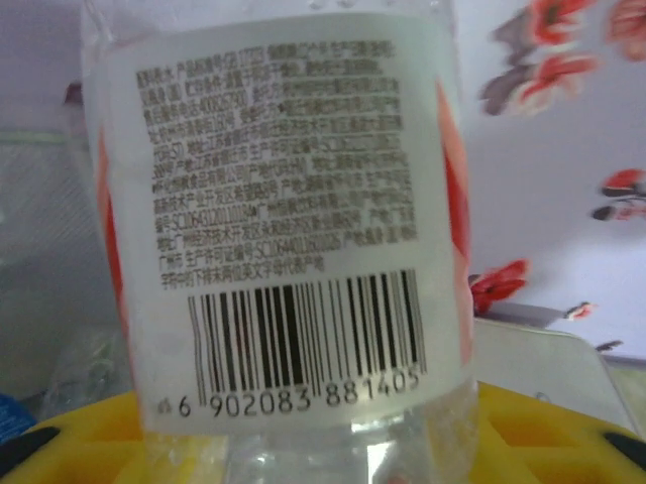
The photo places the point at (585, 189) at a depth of 36.9 cm.
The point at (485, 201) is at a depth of 37.4 cm.
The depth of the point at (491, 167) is 34.5 cm.
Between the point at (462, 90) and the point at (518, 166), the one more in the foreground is the point at (462, 90).
